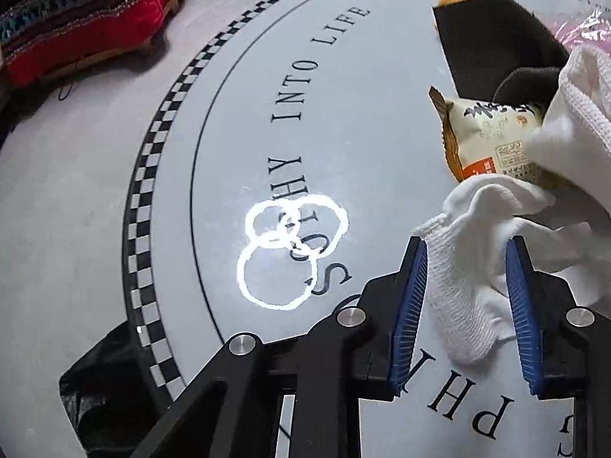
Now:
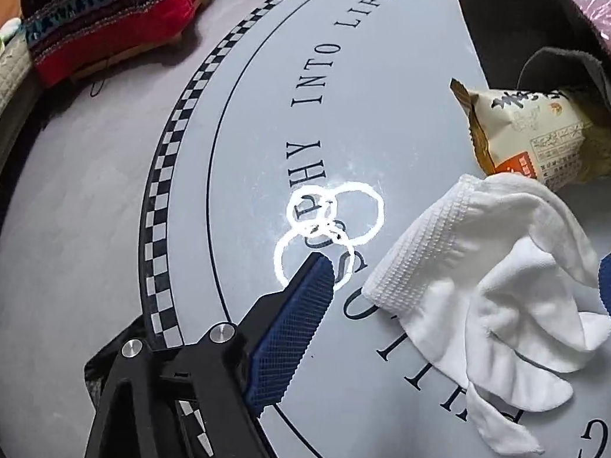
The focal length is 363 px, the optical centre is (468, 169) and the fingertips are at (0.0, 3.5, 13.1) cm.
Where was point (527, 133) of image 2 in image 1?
[493, 141]
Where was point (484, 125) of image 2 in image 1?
[456, 131]
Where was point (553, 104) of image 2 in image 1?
[519, 116]
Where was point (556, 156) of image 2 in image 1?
[517, 163]
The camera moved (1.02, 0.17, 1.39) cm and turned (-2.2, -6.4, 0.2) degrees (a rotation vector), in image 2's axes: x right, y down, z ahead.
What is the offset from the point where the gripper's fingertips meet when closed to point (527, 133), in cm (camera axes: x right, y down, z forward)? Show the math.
Match in image 1: (493, 141)
Lens distortion: small
Corrected for the turn = (493, 141) rotated by (2.2, 6.4, -0.2) degrees = (534, 126)
Shift in x = 534 - 527 = 7 px, too small to triangulate
Depth ≈ 17.8 cm
Right of the camera = (x - centre x) * depth / focal length = (527 - 468) * 17.8 / 363 = 2.9 cm
Down from the camera = (y - centre y) * depth / focal length = (133 - 169) * 17.8 / 363 = -1.8 cm
Offset = (right, down, depth) - fingertips = (2.9, -1.8, 17.8) - (0.0, 3.5, 13.1) = (2.9, -5.3, 4.7) cm
Between the fingers? no
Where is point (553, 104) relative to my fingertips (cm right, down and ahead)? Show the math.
Match in image 1: (519, 116)
Lens distortion: too large to triangulate
Depth ≈ 18.1 cm
Right of the camera = (x - centre x) * depth / focal length = (553 - 468) * 18.1 / 363 = 4.2 cm
Down from the camera = (y - centre y) * depth / focal length = (104 - 169) * 18.1 / 363 = -3.2 cm
Offset = (right, down, depth) - fingertips = (4.2, -3.2, 18.1) - (0.0, 3.5, 13.1) = (4.2, -6.7, 5.0) cm
Between the fingers? no
